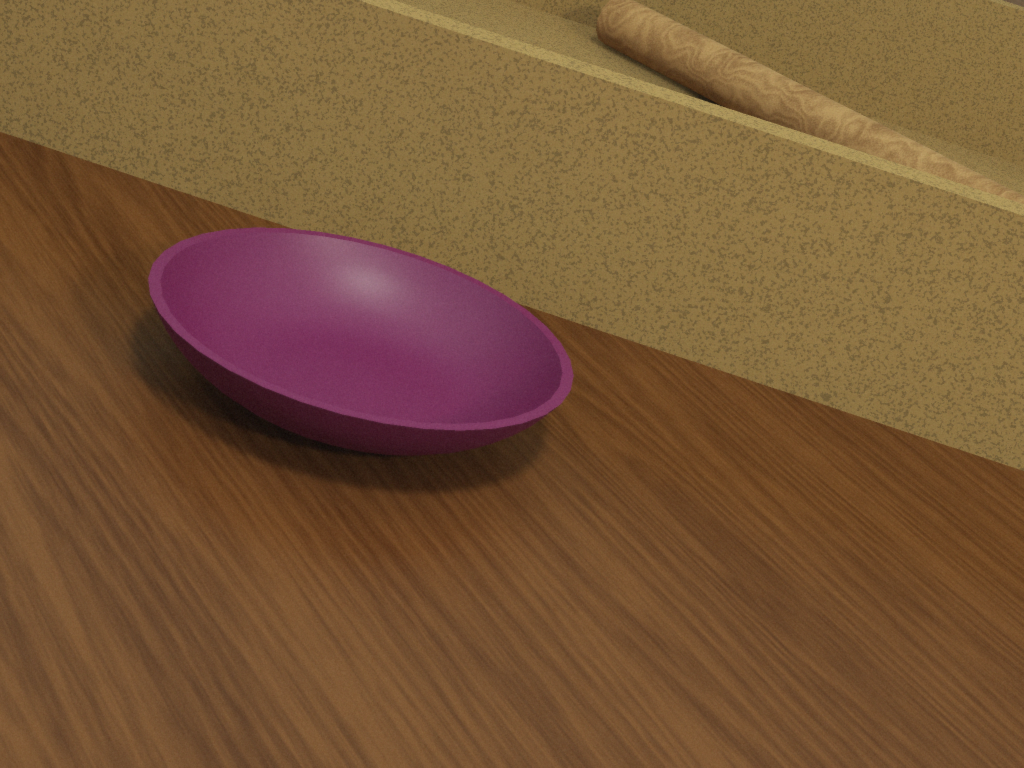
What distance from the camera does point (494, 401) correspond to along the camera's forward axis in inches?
18.17

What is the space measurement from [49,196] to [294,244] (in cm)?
8.5

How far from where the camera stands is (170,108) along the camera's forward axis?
543 millimetres

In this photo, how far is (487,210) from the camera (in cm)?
53.8

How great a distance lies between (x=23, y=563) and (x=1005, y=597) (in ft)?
0.821

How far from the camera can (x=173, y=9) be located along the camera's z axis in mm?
531

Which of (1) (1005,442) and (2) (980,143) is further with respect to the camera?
(2) (980,143)

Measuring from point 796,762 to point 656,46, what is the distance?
1.729 ft

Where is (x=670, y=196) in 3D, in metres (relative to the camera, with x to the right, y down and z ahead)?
(0.047, -0.056, 0.527)

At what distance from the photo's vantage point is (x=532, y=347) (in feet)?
1.549

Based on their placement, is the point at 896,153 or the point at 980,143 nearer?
the point at 896,153

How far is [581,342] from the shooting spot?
534mm

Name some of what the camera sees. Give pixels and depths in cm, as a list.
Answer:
- bowl [357, 340]: 48.1 cm

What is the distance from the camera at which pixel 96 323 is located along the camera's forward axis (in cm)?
45.6

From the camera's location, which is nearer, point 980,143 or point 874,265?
point 874,265

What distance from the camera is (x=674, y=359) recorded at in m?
0.542

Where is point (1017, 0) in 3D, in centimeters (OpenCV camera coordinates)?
(40.4, -30.6, 141.5)

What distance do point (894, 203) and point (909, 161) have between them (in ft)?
0.799
